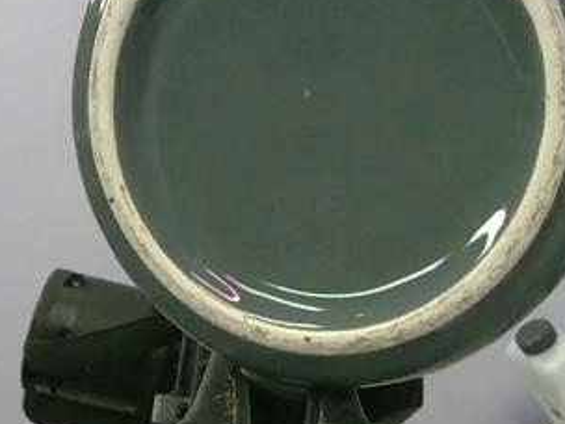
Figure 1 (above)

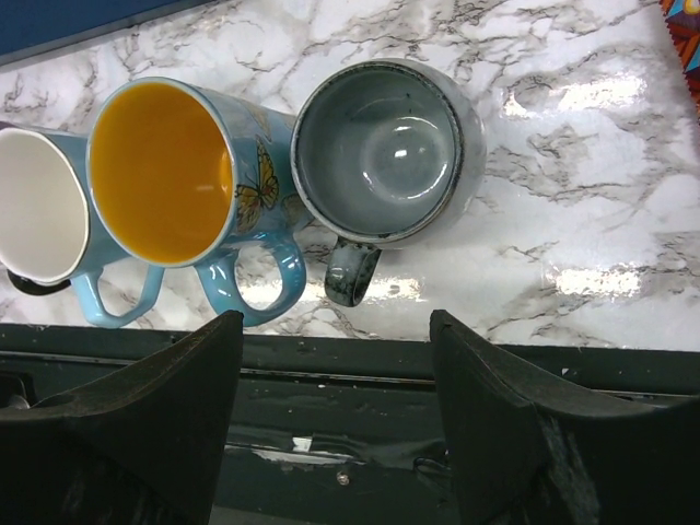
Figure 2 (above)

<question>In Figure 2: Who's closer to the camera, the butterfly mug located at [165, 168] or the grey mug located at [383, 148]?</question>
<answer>butterfly mug</answer>
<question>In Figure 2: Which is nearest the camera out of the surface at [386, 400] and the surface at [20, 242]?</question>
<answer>surface at [20, 242]</answer>
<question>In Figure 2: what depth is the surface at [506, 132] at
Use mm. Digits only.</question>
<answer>253</answer>
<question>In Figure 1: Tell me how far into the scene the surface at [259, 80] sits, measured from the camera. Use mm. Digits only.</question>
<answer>109</answer>
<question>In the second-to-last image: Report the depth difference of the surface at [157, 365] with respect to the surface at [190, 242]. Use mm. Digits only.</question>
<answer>194</answer>
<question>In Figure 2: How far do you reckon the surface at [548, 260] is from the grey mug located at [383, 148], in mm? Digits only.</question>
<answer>123</answer>
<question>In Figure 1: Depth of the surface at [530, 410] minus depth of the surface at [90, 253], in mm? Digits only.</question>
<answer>126</answer>
